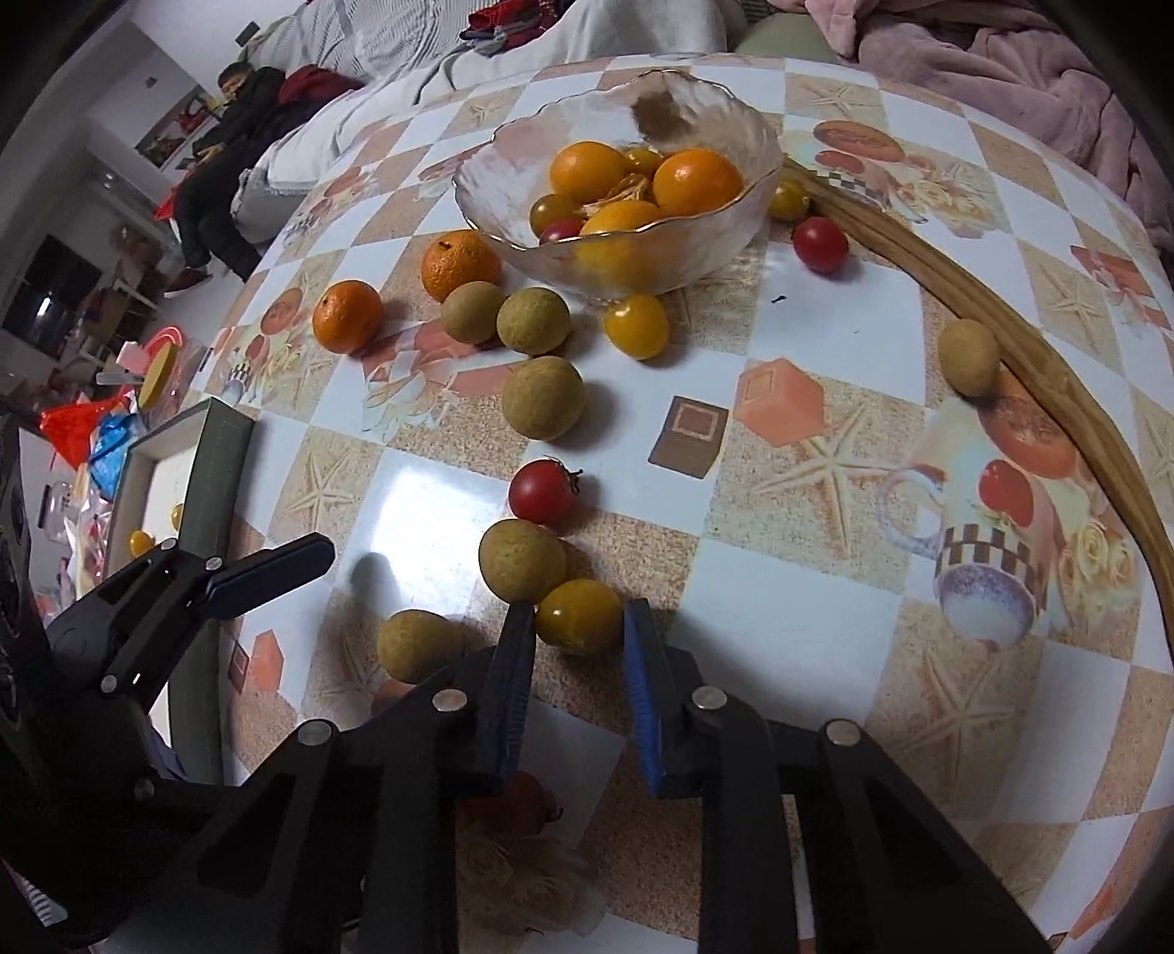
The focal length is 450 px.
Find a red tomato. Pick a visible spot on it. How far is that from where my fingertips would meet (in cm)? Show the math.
Where the fingertips would meet: pixel (579, 625), depth ≈ 12.9 cm
Red tomato: pixel (544, 490), depth ≈ 13.1 cm
Forward = object depth - fingertip depth = 13.1 - 12.9 = 0.2 cm
Right of the fingertips ≈ -1.0 cm
Down from the fingertips ≈ -4.0 cm
Distance = √(forward² + right² + down²) = √(0.2² + (-1.0)² + (-4.0)²) = 4.1 cm
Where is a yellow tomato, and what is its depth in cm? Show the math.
Pixel: (578, 617)
Edge pixels: (578, 578), (578, 656)
Size in the image = 656 - 578 = 78 px
Physical size ≈ 2.1 cm
Depth = focal length × physical size / size in the image = 450 × 2.1 / 78 = 12.1 cm
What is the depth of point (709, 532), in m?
0.128
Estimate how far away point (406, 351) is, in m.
0.192
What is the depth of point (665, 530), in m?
0.133
